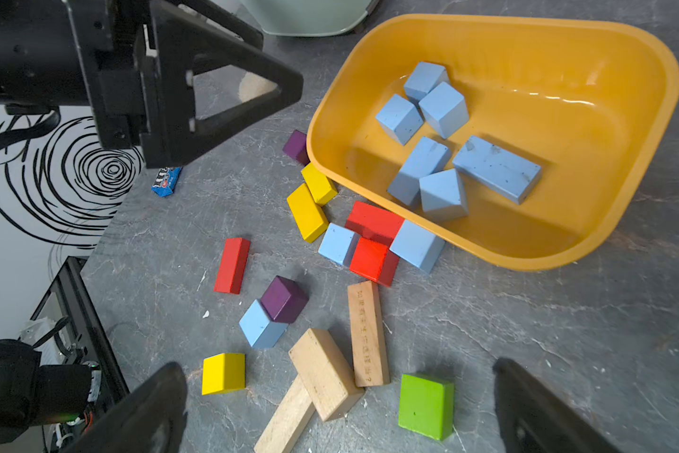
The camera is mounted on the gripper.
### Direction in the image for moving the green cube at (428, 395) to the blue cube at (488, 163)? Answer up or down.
Up.

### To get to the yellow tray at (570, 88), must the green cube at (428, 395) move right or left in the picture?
Right.

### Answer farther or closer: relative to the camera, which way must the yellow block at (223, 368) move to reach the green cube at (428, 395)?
Closer.

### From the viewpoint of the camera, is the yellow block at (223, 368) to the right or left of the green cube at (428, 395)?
Left.

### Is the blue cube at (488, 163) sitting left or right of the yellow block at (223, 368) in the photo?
Right.

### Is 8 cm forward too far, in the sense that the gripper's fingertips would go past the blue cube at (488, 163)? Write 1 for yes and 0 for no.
0

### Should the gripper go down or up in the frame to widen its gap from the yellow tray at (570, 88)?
Down.

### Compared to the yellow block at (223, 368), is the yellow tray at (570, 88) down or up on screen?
Up.

